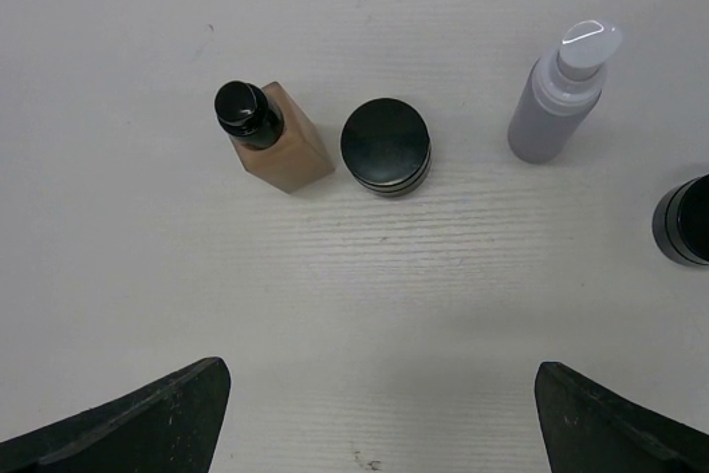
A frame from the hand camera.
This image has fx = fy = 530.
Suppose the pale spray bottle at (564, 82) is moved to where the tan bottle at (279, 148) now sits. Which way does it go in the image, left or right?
Left.

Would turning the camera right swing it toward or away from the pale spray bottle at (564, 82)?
Toward.

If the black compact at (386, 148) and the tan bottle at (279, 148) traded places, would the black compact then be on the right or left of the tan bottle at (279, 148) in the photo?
Left.

